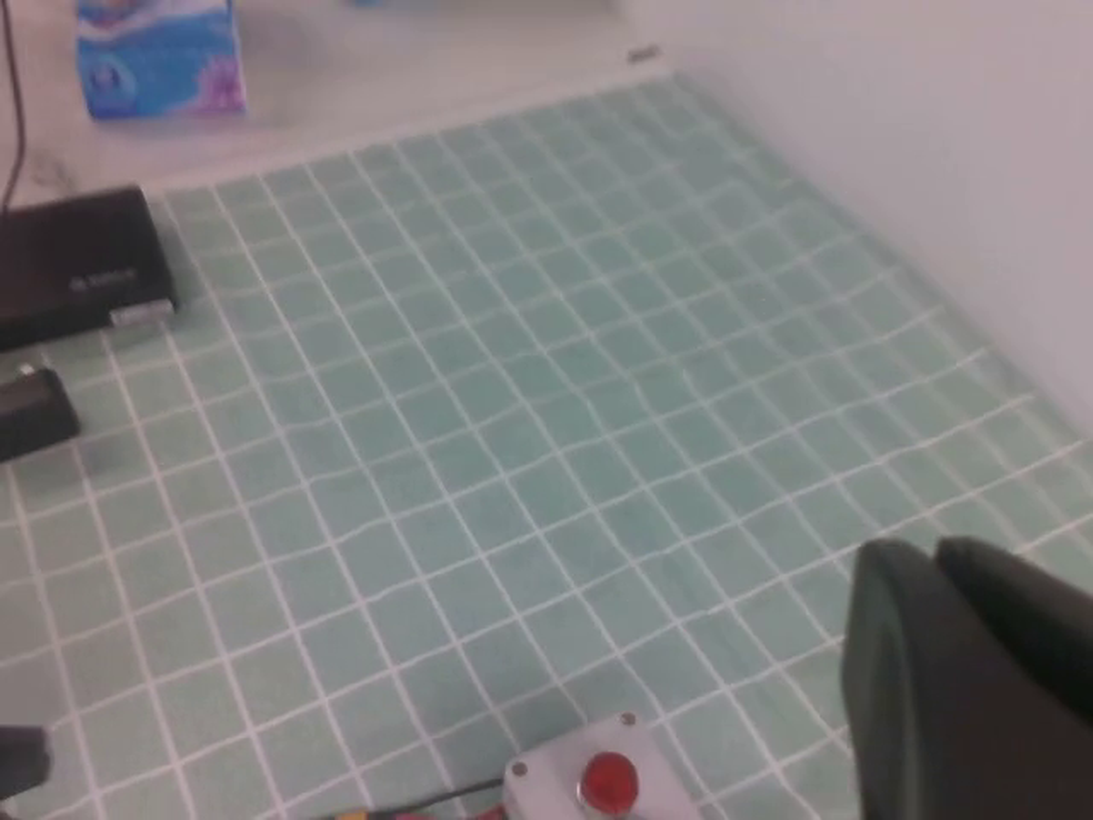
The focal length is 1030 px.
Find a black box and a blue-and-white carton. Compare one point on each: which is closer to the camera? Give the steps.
Black box: at (77, 267), depth ~ 75.0 cm
Blue-and-white carton: at (159, 52), depth ~ 92.3 cm
Depths: 75.0 < 92.3
Closer: black box
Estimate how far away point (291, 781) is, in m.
0.535
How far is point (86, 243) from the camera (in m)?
0.767
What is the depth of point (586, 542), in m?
0.648
